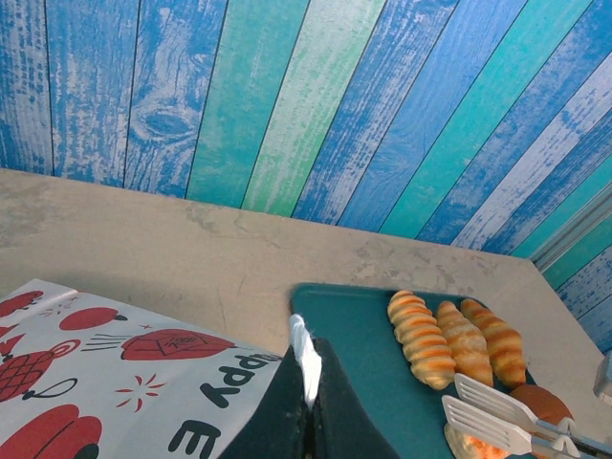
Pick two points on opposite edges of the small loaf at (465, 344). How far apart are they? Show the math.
Actual span ≈ 5.2 cm
Edges: (451, 350), (484, 337)
Apparent span = sqrt((484 - 451)^2 + (350 - 337)^2) = 35 px
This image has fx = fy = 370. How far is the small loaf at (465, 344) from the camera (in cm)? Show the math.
Distance from the camera = focal length * actual span / apparent span = 370 * 5.2 / 35 = 55.0 cm
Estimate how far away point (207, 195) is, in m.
0.63
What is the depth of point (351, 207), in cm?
70.6
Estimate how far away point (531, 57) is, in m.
0.56
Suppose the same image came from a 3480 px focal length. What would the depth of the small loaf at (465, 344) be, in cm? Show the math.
Distance from the camera = focal length * actual span / apparent span = 3480 * 5.2 / 35 = 517.0 cm
